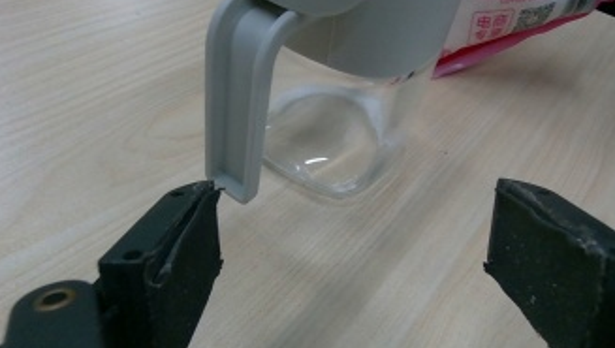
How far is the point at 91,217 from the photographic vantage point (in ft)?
0.562

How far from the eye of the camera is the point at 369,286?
0.164m

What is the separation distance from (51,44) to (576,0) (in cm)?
33.5

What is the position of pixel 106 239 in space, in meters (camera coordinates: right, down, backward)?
(-0.080, 0.026, -0.165)

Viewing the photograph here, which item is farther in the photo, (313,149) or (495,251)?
(313,149)

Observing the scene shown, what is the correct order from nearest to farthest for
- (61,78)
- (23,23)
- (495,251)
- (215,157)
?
(495,251) → (215,157) → (61,78) → (23,23)

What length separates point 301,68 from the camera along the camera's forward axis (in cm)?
26.7

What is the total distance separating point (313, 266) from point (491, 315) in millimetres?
75

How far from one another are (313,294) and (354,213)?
4.6 cm

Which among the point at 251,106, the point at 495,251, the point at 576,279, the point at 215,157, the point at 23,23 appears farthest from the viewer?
the point at 23,23

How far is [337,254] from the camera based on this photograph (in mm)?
173

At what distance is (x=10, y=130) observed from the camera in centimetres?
19.8

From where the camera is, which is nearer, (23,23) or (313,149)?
(313,149)

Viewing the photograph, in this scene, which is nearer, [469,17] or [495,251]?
[495,251]

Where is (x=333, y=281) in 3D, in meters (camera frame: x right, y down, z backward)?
(0.011, 0.043, -0.164)

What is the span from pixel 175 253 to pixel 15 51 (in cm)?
23.6

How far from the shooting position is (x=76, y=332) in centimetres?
5.8

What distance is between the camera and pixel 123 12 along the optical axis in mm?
287

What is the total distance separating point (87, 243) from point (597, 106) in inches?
12.97

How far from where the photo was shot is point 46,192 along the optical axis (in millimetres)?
177

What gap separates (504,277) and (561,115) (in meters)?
0.229

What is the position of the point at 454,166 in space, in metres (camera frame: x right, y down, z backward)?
(0.081, -0.004, -0.222)

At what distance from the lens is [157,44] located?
26.6 cm
